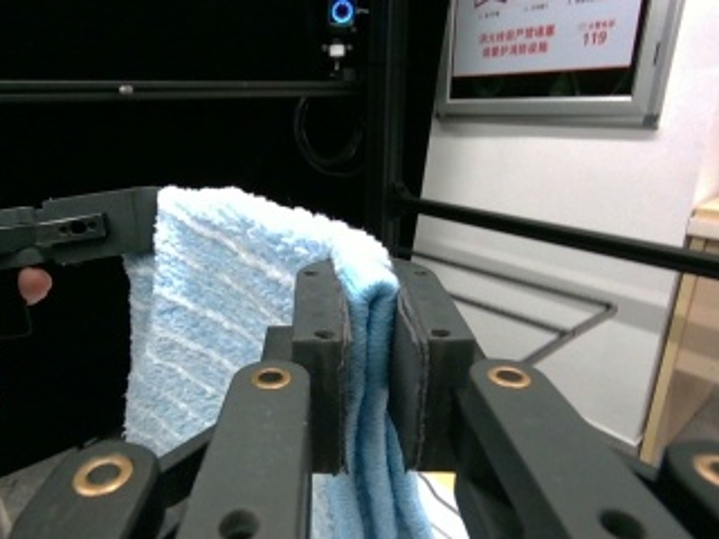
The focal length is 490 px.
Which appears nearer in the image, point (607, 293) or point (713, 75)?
point (713, 75)

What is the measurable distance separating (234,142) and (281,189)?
210 mm

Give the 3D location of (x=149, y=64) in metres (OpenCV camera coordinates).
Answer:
(-0.467, -0.457, 1.045)

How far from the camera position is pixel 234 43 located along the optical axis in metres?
1.164

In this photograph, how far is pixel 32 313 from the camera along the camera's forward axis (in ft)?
3.577

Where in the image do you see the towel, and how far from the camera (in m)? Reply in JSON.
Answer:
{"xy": [216, 304], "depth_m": 0.150}

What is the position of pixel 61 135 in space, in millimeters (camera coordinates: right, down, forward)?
(-634, -285, 987)

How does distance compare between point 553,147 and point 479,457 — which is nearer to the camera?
point 479,457

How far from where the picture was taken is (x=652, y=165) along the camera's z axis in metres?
1.197

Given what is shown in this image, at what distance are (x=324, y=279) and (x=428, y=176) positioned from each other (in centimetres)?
161.2

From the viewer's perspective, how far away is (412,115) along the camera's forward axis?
135.6 cm

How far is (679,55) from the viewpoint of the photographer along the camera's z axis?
1.117 metres

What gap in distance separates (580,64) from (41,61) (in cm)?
121.9

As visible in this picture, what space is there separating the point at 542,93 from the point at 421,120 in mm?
323

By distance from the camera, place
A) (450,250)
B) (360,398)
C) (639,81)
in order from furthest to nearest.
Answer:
1. (450,250)
2. (639,81)
3. (360,398)

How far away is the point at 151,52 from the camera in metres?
1.040

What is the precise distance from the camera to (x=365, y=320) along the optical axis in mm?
92

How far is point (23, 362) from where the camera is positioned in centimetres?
111.8
